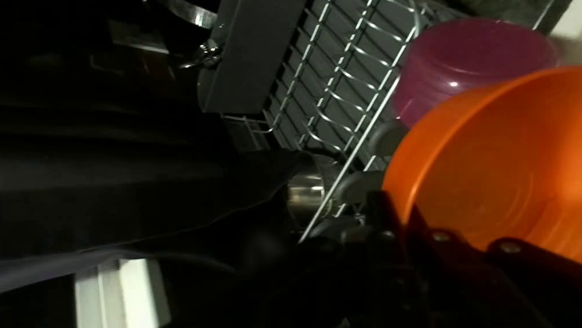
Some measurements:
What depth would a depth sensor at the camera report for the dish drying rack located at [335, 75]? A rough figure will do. 58 centimetres
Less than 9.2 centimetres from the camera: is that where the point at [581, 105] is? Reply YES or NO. NO
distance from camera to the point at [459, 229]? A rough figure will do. 21 centimetres
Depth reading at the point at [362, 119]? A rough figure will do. 52 centimetres
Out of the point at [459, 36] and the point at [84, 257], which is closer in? the point at [459, 36]
